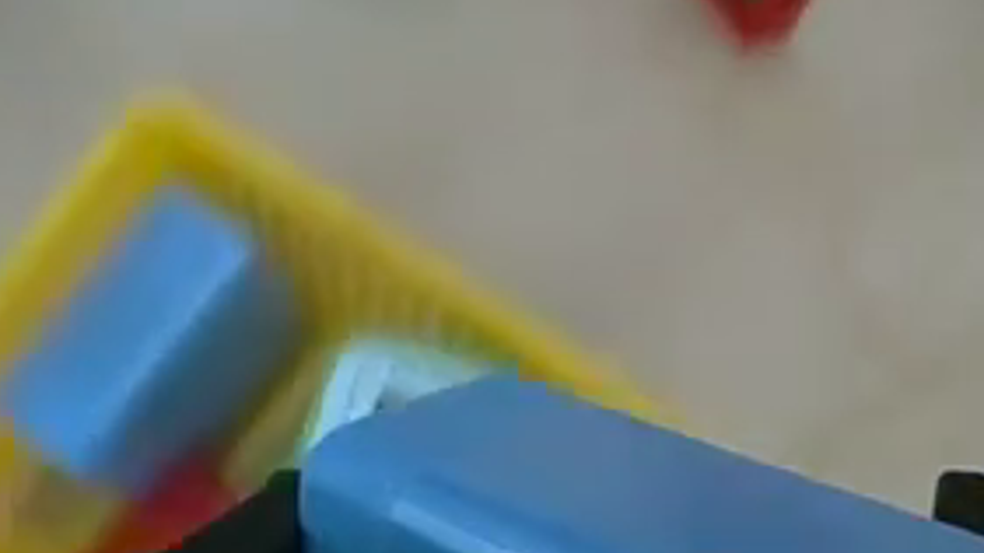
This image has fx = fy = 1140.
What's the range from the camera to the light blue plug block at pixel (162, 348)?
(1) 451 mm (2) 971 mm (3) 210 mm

3

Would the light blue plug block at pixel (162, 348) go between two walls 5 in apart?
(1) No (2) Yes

2

